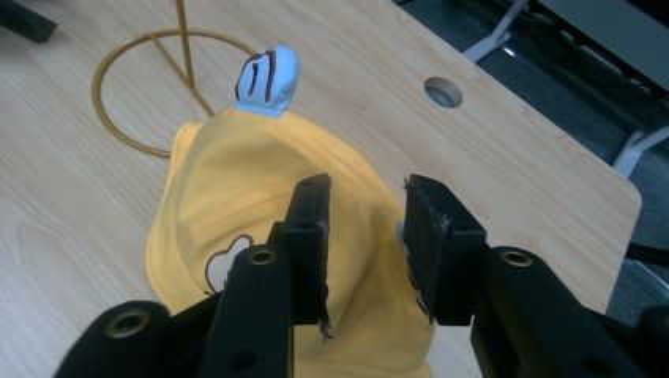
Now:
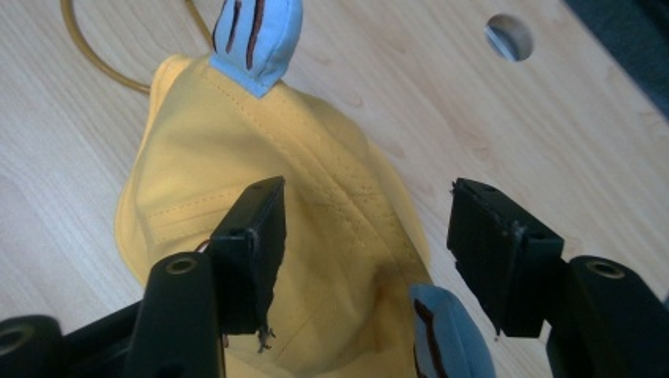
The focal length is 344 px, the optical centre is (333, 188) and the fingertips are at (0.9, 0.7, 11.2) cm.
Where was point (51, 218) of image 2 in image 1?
[86, 262]
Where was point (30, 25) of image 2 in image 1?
[67, 115]
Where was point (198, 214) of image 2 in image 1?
[232, 214]
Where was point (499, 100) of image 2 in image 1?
[445, 137]
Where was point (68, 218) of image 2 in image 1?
[101, 261]
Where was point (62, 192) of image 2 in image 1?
[95, 241]
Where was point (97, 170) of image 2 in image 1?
[124, 220]
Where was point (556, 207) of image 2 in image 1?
[509, 212]
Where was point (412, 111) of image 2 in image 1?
[379, 151]
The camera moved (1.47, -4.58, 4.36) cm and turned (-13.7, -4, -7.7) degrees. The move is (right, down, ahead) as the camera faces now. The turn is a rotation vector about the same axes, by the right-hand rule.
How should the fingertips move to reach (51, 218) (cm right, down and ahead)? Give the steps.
In image 1: (86, 262)
Lens distortion: small
Corrected for the turn = (86, 262) rotated by (13.7, 4, 7.7) degrees = (121, 147)
Parallax in y = 147 - 218 = -71 px
Pixels from centre = 147 - 188 = -41 px
Depth = (focal length * move down - pixels from centre * move ahead) / parallax = (344 * (-4.58) - (-41) * 4.36) / (-71) = (-1575.52 - (-178.76)) / (-71) = -1396.76 / (-71) = 19.7 cm
Right of the camera ≈ -16.4 cm
Down from the camera ≈ 1.7 cm
Offset = (right, down, depth) - fingertips = (-16.4, 1.7, 19.7) - (0.9, 0.7, 11.2) = (-17.3, 1.0, 8.5) cm
Between the fingers? no
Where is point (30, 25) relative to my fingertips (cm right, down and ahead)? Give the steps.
In image 1: (67, 115)
Lens distortion: small
Corrected for the turn = (67, 115) rotated by (13.7, 4, 7.7) degrees = (99, -7)
Parallax in x = 99 - 30 = 69 px
Pixels from centre = 99 - 333 = -234 px
Depth = (focal length * move right - pixels from centre * move ahead) / parallax = (344 * 1.47 - (-234) * 4.36) / 69 = (505.68 - (-1020.24)) / 69 = 1525.92 / 69 = 22.1 cm
Right of the camera ≈ -19.6 cm
Down from the camera ≈ -10.6 cm
Offset = (right, down, depth) - fingertips = (-19.6, -10.6, 22.1) - (0.9, 0.7, 11.2) = (-20.5, -11.3, 10.9) cm
Between the fingers? no
